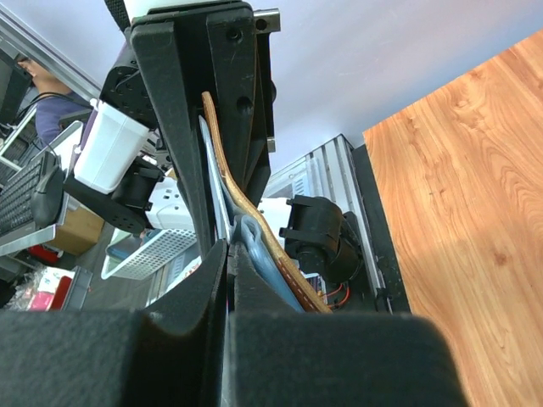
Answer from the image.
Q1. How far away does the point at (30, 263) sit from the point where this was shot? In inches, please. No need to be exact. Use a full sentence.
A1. In this image, the depth of the point at (30, 263) is roughly 148 inches.

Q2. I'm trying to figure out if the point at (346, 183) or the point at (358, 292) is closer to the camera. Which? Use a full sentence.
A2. In the comparison between the point at (346, 183) and the point at (358, 292), the closer to the camera is the point at (358, 292).

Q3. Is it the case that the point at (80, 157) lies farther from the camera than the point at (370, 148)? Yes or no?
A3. no

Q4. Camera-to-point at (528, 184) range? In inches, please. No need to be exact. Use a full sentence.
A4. From the lens, the point at (528, 184) is about 18 inches away.

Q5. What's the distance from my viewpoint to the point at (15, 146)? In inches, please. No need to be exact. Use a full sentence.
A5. The range from the camera to the point at (15, 146) is 147 inches.

